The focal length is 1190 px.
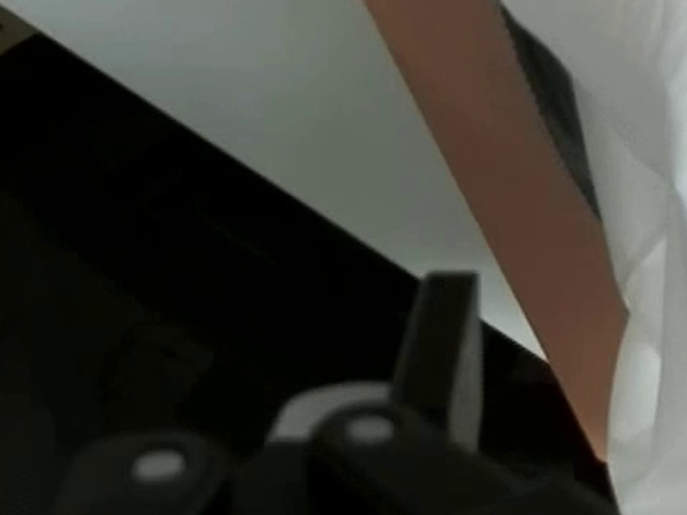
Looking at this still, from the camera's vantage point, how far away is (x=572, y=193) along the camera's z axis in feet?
0.969

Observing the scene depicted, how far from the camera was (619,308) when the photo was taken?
311 millimetres

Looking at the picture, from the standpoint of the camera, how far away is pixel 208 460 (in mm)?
115

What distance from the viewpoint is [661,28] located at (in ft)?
0.630

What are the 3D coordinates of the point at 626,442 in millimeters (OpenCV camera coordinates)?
(54, 36, 223)

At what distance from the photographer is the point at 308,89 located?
0.483 m

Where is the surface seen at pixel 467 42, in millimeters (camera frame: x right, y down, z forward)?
(30, -51, 282)

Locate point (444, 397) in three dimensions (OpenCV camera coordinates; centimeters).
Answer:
(1.1, 1.5, 12.8)

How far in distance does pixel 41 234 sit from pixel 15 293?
0.035 meters

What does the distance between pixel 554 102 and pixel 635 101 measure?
8.1 cm

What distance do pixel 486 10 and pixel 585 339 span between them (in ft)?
0.333

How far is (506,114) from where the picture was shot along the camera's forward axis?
29.0cm

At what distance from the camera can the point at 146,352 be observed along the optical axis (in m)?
0.691

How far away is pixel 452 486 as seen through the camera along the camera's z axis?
10.6cm

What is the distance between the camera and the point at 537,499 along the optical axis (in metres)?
0.097
